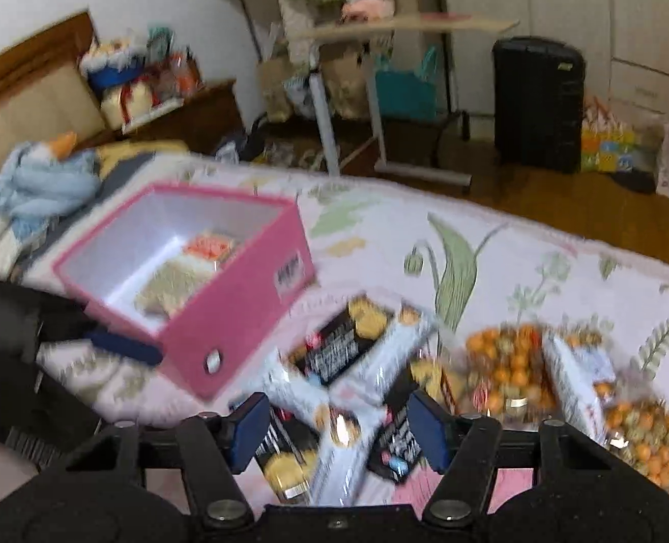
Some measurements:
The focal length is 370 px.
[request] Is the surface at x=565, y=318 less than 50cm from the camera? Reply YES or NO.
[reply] YES
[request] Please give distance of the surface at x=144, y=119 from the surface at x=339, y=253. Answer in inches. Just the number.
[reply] 39.6
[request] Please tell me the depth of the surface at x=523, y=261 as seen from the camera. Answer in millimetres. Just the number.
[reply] 403
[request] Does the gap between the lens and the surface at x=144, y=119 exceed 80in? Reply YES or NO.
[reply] NO
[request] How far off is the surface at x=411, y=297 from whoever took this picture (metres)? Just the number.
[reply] 0.394
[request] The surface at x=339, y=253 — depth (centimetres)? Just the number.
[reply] 47.7
